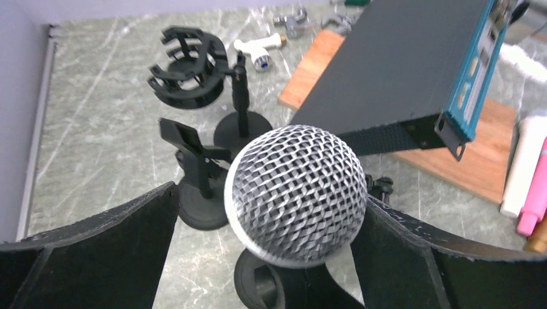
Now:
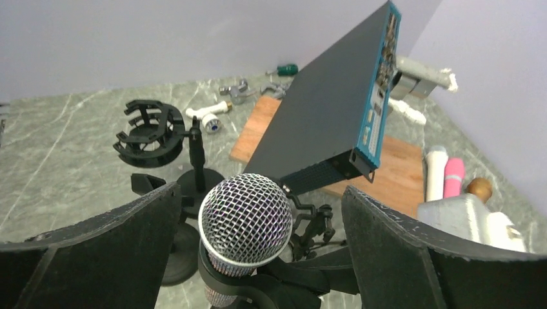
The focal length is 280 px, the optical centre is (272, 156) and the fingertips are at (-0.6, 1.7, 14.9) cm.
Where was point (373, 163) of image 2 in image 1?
[466, 135]
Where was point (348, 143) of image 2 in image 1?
[435, 104]
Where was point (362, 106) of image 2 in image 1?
[462, 52]
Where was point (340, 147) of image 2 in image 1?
[421, 107]
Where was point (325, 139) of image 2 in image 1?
[401, 93]
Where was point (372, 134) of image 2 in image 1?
[471, 94]
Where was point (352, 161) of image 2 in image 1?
[438, 130]
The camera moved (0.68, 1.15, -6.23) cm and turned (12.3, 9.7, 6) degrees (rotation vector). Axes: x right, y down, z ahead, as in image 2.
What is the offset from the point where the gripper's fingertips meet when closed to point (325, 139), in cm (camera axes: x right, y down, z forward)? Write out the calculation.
In image 1: (401, 93)
Lens distortion: small
Without the rotation = (401, 93) rotated by (-12.3, -9.7, -6) degrees = (341, 146)
Parallax in x = 341 - 325 = 16 px
Pixels from centre = 341 - 272 = 69 px
Depth = (focal length · move right - pixels from centre · move ahead) / parallax = (280 · 0.68 - 69 · (-6.23)) / 16 = (190.4 - (-429.87)) / 16 = 620.27 / 16 = 38.8 cm
Right of the camera = (x - centre x) · depth / focal length = (325 - 272) · 38.8 / 280 = 7.3 cm
Down from the camera = (y - centre y) · depth / focal length = (139 - 156) · 38.8 / 280 = -2.4 cm
From the fingertips = (right, down, depth) - fingertips = (7.3, -2.4, 38.8) - (-0.6, 1.7, 14.9) = (7.9, -4.1, 23.9) cm
Between the fingers? no
